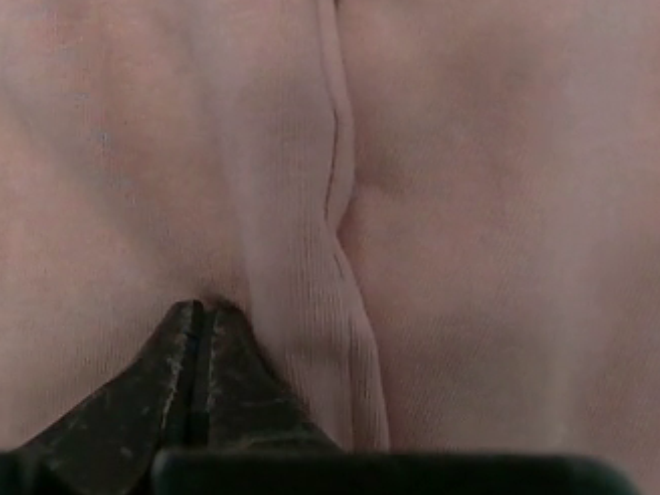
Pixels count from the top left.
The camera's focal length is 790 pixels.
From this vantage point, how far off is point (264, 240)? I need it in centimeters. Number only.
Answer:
13.2
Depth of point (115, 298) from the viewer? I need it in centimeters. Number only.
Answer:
14.2
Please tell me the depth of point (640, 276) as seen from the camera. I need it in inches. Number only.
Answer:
5.4
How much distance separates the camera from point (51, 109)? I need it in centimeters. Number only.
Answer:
13.5
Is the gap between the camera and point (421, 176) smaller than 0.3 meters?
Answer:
Yes.
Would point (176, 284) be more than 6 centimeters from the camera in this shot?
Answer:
Yes.
